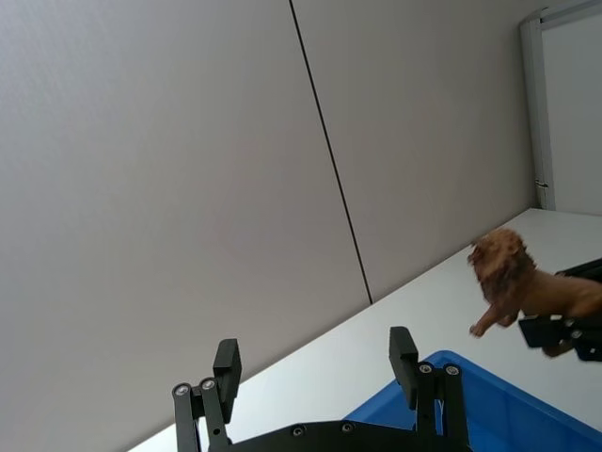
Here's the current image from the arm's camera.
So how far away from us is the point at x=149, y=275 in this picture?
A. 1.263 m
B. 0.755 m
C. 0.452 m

C

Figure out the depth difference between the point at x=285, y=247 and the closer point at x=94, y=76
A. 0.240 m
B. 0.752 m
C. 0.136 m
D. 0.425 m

C

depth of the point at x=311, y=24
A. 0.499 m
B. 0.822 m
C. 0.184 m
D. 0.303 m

A

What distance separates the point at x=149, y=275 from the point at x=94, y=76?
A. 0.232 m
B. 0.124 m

A

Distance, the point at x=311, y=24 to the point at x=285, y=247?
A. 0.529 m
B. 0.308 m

B

